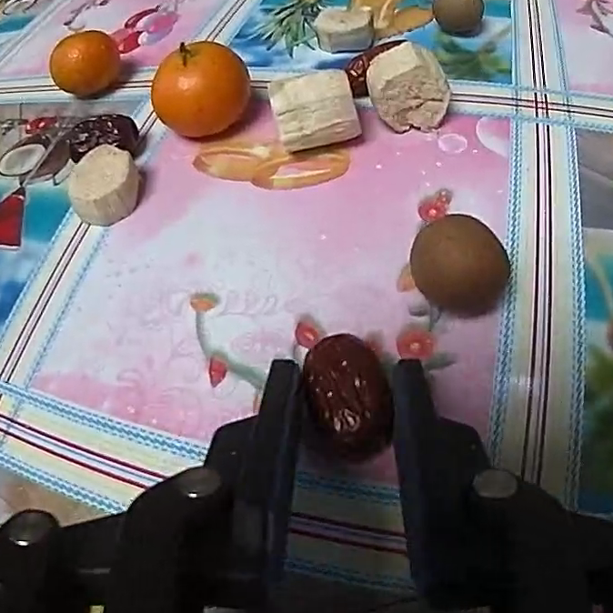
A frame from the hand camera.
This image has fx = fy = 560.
Input: If I put my fingers on the right side of the dark red date, from the camera's view, are they between the dark red date and the brown round fruit @ (459, 265)?
Output: yes
Input: Which has less clearance from the photo's top edge, the dark red date or the brown round fruit @ (459, 265)?
Output: the brown round fruit
Input: Shifting the dark red date which way, right or left in the camera view, would widen the horizontal gap between it and the brown round fruit @ (459, 265)?
Output: left
